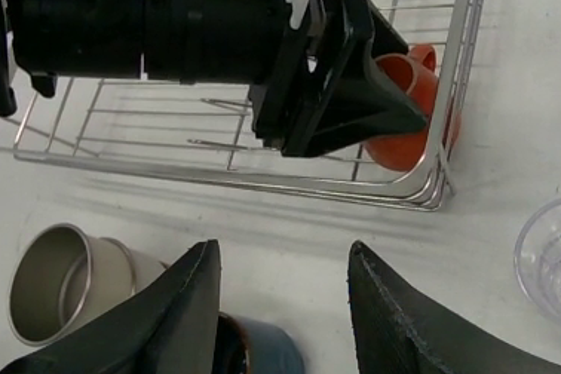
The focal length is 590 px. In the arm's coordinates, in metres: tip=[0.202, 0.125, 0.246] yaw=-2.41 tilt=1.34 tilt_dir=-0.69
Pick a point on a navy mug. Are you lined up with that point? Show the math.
Navy mug: at (256, 364)
Going straight down, the gripper lands at: (493, 335)
Gap right in the picture ≈ -0.110 m
Gap up in the picture ≈ -0.017 m
Picture right, in the arm's axes = (cos(yaw), sin(yaw)) = (cos(-2.41), sin(-2.41)) = (-0.744, -0.668)
Picture up, in the arm's axes = (-sin(yaw), cos(yaw)) = (0.668, -0.744)
Move = gap right × picture right + gap up × picture up = -0.110 × (-0.744, -0.668) + (-0.017) × (0.668, -0.744) = (0.070, 0.086) m
New position = tip + move = (0.202, 0.125) + (0.070, 0.086) = (0.272, 0.211) m
Distance to move = √(0.070² + 0.086²) = 0.111 m
Lined up (within 0.02 m)? 0.111 ≥ 0.02, so no
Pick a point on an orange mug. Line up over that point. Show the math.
Orange mug: at (398, 153)
Going straight down, the gripper lands at: (493, 335)
Gap right in the picture ≈ -0.024 m
Gap up in the picture ≈ 0.093 m
Picture right, in the arm's axes = (cos(yaw), sin(yaw)) = (cos(-2.41), sin(-2.41)) = (-0.744, -0.668)
Picture up, in the arm's axes = (-sin(yaw), cos(yaw)) = (0.668, -0.744)
Move = gap right × picture right + gap up × picture up = -0.024 × (-0.744, -0.668) + 0.093 × (0.668, -0.744) = (0.080, -0.053) m
New position = tip + move = (0.202, 0.125) + (0.080, -0.053) = (0.282, 0.072) m
Distance to move = √(0.080² + (-0.053)²) = 0.096 m
Already lined up (within 0.02 m)? 0.096 ≥ 0.02, so no
